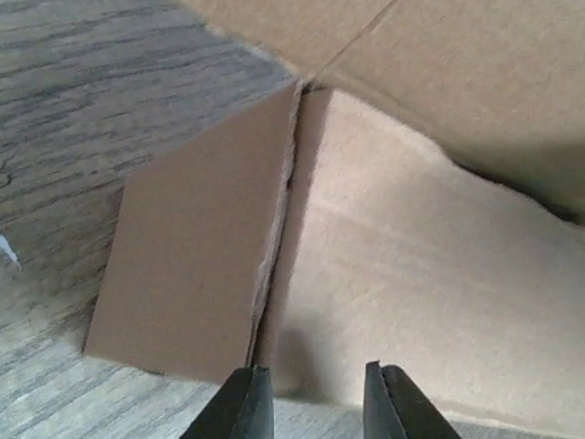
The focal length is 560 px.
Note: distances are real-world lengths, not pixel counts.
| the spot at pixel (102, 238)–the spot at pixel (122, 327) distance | 0.04 meters |
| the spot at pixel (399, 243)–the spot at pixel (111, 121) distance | 0.13 meters |
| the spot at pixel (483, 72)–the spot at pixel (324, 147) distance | 0.03 meters |
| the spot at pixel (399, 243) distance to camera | 0.12 meters |
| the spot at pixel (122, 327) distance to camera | 0.16 meters |
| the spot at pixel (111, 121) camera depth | 0.20 meters |
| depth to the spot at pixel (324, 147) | 0.11 meters |
